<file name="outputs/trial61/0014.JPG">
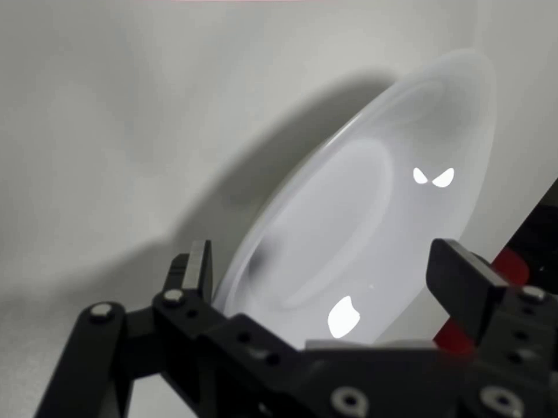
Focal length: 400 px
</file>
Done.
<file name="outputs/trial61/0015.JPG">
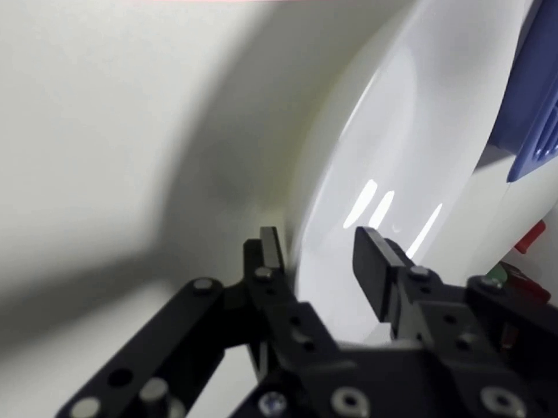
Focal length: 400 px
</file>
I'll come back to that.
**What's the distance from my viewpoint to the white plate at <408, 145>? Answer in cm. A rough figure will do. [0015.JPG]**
25

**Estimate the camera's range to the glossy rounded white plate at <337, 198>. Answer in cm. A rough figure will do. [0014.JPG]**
22

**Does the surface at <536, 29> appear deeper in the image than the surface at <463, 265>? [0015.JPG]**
no

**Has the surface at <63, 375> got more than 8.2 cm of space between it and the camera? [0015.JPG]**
yes

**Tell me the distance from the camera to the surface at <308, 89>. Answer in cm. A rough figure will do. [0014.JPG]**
17

